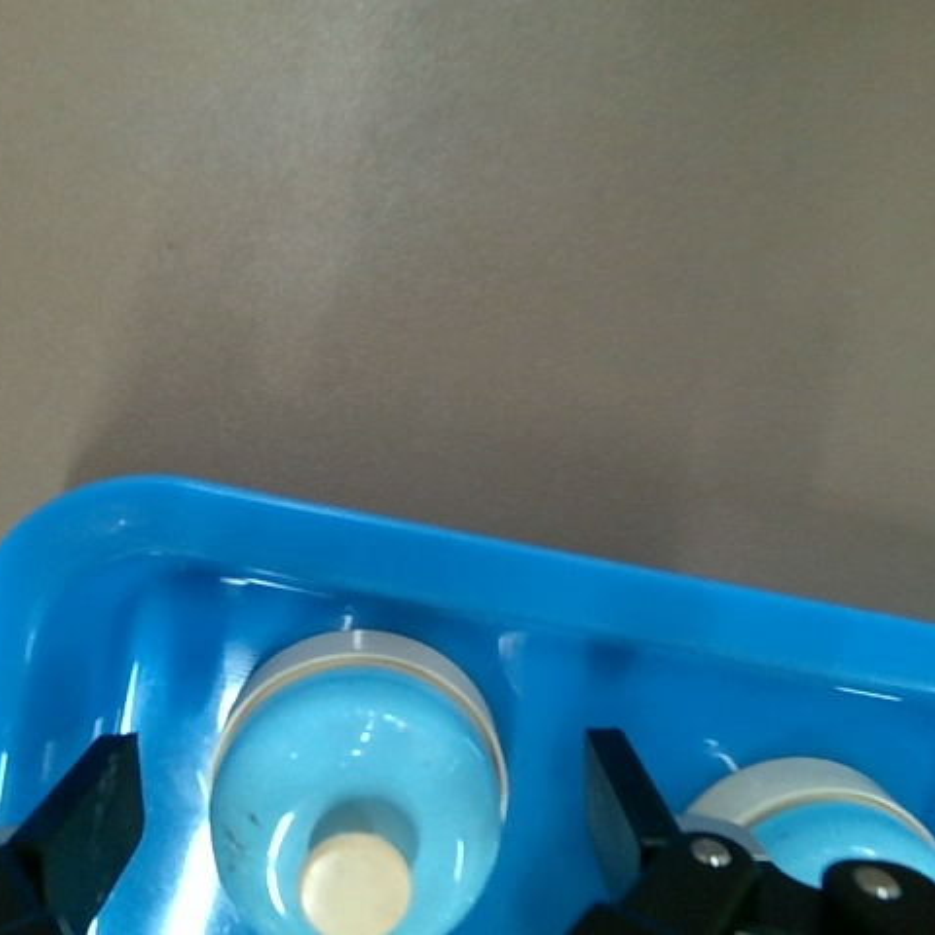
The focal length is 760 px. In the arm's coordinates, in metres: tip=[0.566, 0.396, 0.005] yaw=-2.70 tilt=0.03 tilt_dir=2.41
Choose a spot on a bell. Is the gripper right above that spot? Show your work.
Bell: pixel (353, 784)
Where the gripper would land: (361, 745)
Gap right in the picture: about 0.000 m
Gap up in the picture: about 0.008 m, ignoring height (the point only appears below the landing spot because of the viewpoint)
Picture right, in the arm's axes = (cos(yaw), sin(yaw)) = (cos(-2.70), sin(-2.70)) = (-0.904, -0.427)
Picture up, in the arm's axes = (-sin(yaw), cos(yaw)) = (0.427, -0.904)
Move = gap right * picture right + gap up * picture up = 0.000 * (-0.904, -0.427) + 0.008 * (0.427, -0.904) = (0.003, -0.007) m
Target = tip + move = (0.566, 0.396) + (0.003, -0.007) = (0.569, 0.389) m
Length of the move = sqrt(0.003^2 + (-0.007)^2) = 0.008 m
Lined up (within 0.02 m)? 0.008 < 0.02, so yes
